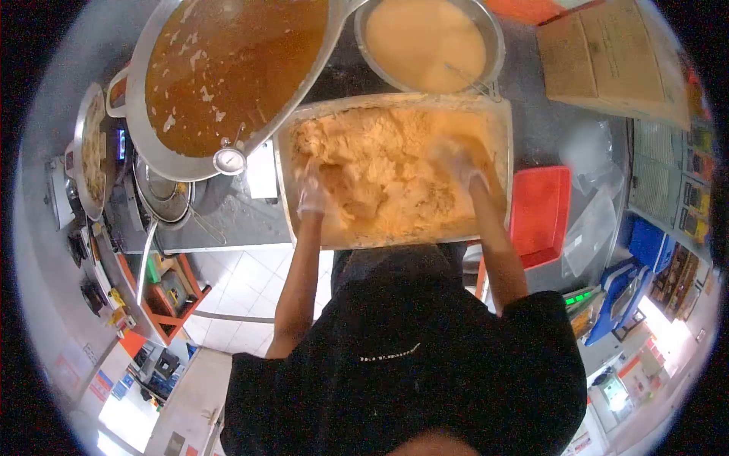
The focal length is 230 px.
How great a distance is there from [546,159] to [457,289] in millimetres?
551

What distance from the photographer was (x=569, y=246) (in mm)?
695

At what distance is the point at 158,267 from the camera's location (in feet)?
4.036

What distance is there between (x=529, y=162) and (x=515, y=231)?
8.60 inches

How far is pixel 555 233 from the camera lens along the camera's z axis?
0.661m

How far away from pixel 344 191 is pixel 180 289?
6.347ft

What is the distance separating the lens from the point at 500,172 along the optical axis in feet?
1.627

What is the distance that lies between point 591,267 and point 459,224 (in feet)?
2.898

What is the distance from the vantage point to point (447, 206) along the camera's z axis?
1.955 feet

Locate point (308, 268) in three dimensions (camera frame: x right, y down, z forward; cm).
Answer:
(-11.8, 8.7, 43.0)

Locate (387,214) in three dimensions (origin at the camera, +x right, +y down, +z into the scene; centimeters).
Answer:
(4.3, -2.1, 59.4)

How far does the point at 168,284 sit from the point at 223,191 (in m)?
1.529

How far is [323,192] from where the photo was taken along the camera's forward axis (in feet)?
1.521

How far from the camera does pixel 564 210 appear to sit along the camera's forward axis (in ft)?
2.118

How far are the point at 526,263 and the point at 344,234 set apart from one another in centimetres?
62.3

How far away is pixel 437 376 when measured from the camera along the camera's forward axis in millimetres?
297

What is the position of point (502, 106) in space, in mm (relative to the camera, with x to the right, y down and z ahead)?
(300, -263, 419)

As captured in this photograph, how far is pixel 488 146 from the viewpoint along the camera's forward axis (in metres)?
0.523
